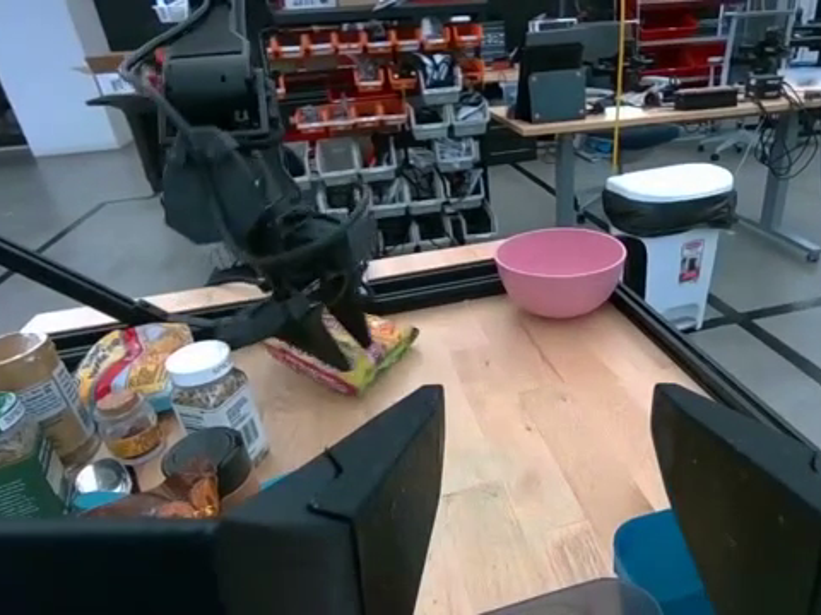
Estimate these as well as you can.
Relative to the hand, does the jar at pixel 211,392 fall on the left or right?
Should be left.
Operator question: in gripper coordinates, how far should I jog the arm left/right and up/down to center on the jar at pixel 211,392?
Move 21.8 centimeters left and 14.3 centimeters down.
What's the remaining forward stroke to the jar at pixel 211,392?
Still 26.2 centimeters.
